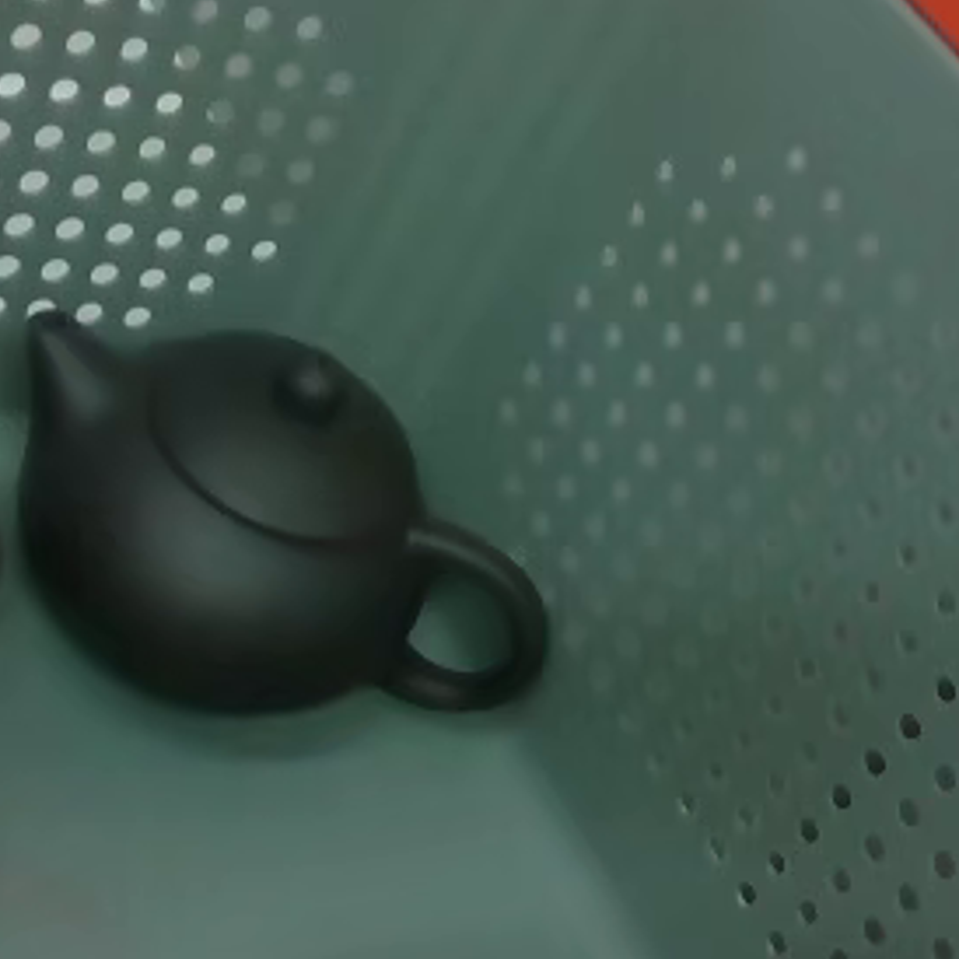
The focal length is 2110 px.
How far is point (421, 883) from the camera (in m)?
0.391
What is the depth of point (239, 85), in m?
0.381
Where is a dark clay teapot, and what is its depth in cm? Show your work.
Location: (246, 526)
Edges: (23, 509), (456, 534)
Apparent size = sqrt((456 - 23)^2 + (534 - 509)^2) = 434 px
Actual size: about 8.1 cm
Depth = focal length * actual size / apparent size = 2110 * 8.1 / 434 = 39.4 cm
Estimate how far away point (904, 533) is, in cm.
34.4
